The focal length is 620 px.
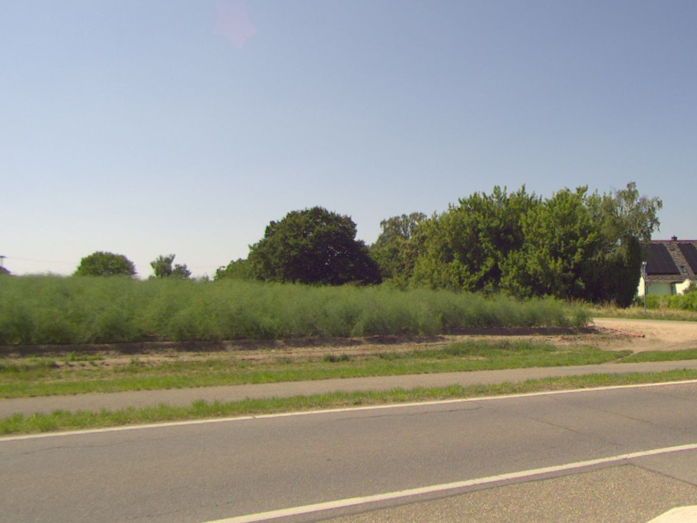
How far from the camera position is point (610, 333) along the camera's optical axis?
24.1m

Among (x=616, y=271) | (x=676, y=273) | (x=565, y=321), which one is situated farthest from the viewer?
(x=676, y=273)

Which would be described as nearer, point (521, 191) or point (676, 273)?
point (521, 191)

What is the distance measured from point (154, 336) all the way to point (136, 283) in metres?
7.90

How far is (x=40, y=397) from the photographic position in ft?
36.0

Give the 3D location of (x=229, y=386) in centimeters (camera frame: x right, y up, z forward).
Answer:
(-218, -223, 1162)

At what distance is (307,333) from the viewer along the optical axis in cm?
2095

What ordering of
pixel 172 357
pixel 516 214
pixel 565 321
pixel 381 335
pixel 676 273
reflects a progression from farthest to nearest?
pixel 676 273
pixel 516 214
pixel 565 321
pixel 381 335
pixel 172 357

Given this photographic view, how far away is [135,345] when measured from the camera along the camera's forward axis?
17184mm

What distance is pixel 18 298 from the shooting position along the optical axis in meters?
18.3

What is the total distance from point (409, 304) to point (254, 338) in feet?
17.4

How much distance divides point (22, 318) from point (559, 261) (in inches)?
1955

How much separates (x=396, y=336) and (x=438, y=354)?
2.46 metres

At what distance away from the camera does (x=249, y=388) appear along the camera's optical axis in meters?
11.4

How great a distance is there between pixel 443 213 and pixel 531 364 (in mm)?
52591

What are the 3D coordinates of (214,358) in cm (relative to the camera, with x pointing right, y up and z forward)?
(-332, -237, 1589)

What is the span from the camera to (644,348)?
18.4 metres

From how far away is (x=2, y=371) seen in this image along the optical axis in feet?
46.0

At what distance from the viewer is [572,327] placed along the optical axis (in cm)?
2529

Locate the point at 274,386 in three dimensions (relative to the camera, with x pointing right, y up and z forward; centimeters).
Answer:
(-134, -224, 1158)

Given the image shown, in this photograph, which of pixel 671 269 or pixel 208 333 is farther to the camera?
pixel 671 269

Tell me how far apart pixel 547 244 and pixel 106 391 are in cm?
5247

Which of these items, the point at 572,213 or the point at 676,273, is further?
the point at 676,273
